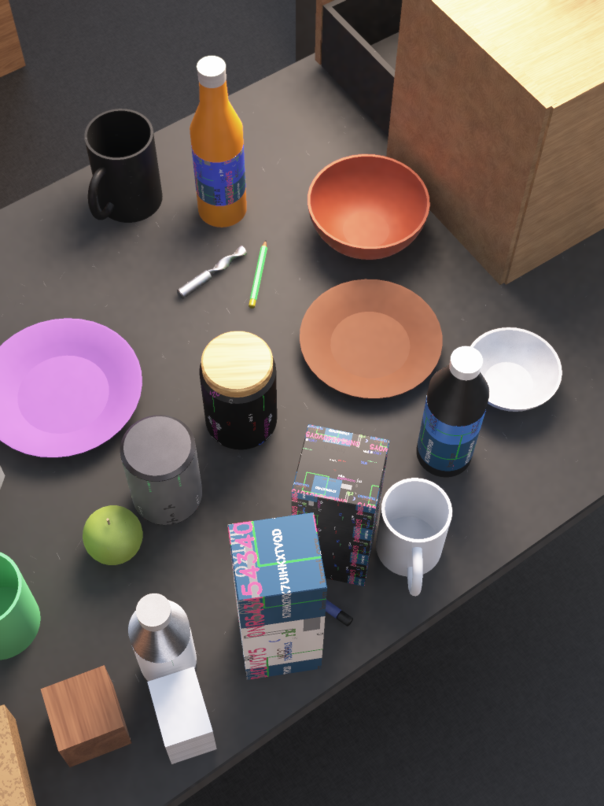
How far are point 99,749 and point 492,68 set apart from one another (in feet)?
2.51

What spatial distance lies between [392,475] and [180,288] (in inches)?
13.27

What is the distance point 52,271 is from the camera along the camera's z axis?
53.81 inches

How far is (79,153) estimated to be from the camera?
2.60 meters

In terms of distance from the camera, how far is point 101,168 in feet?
4.34

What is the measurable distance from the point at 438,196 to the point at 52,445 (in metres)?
0.54

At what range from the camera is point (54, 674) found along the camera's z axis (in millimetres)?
1120

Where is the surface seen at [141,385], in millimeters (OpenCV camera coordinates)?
(-180, -20, 1288)

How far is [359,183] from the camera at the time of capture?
141.0 cm

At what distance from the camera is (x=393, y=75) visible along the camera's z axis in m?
1.38

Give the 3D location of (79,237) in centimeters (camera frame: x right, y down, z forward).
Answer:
(-27.0, -20.1, 139.3)

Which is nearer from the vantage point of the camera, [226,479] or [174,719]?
[174,719]

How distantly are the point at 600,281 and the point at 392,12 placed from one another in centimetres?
46.5

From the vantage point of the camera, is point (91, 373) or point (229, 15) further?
point (229, 15)

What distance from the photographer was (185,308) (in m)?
1.34

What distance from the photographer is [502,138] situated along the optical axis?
1.20 meters

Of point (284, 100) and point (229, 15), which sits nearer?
point (284, 100)
